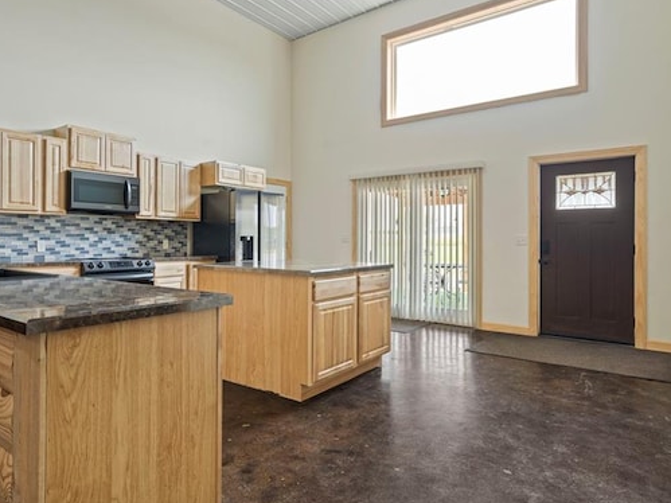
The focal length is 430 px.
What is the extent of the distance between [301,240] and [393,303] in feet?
6.24

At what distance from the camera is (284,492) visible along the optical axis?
1.83m

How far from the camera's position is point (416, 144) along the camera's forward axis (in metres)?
5.87

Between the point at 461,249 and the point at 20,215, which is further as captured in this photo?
the point at 461,249

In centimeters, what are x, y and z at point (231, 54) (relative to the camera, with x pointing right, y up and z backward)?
(-149, 283, -600)

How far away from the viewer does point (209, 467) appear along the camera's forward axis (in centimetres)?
146

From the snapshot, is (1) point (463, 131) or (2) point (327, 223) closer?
(1) point (463, 131)

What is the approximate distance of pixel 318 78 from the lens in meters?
6.82

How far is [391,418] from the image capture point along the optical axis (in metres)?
2.63

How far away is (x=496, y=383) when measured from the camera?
10.9 feet

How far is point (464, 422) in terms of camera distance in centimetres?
260

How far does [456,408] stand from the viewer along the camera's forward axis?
2830mm

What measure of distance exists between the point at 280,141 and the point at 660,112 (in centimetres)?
482

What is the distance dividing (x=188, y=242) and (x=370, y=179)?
2719 mm

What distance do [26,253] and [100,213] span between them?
75 centimetres

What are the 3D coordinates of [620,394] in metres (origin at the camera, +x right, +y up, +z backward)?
(1.97, -0.99, -3.13)

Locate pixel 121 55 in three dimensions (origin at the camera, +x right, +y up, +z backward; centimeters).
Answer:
(-242, 221, -464)

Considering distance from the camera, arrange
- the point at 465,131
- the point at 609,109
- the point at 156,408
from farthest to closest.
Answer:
the point at 465,131 > the point at 609,109 > the point at 156,408

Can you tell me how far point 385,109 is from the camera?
615cm

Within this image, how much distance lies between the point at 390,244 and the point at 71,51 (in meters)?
4.43

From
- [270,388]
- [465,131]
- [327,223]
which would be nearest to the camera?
[270,388]

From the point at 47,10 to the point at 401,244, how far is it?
483 centimetres

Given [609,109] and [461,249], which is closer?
[609,109]
